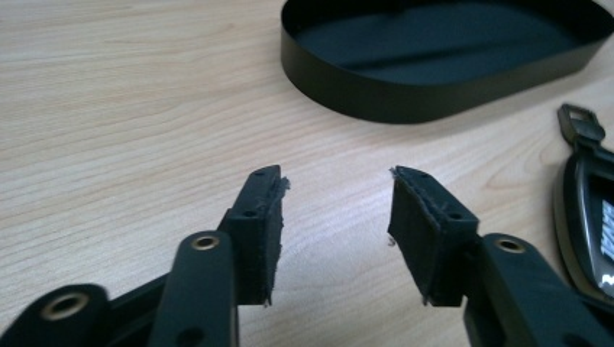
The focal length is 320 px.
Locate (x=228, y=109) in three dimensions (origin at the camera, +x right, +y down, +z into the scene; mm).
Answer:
(-49, -40, 195)

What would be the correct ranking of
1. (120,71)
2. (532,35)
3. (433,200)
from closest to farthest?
1. (433,200)
2. (120,71)
3. (532,35)

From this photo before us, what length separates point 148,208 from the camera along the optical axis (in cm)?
14.6

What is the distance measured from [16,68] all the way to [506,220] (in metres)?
0.309

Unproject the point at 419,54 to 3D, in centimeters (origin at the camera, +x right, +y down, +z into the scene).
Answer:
(8.9, -9.6, 25.0)

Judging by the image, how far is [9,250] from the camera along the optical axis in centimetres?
13.0

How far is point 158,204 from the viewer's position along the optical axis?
0.487ft

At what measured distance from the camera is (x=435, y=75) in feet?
0.762

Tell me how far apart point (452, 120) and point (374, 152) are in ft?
0.210

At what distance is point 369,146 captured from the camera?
7.20 inches

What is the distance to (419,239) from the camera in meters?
0.083

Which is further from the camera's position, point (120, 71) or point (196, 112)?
point (120, 71)

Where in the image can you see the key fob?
(588, 217)

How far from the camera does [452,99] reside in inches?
7.54

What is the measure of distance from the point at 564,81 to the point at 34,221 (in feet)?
1.140

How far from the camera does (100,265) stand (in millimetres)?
129

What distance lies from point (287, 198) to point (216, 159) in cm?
4.5

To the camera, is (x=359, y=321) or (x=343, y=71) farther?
(x=343, y=71)
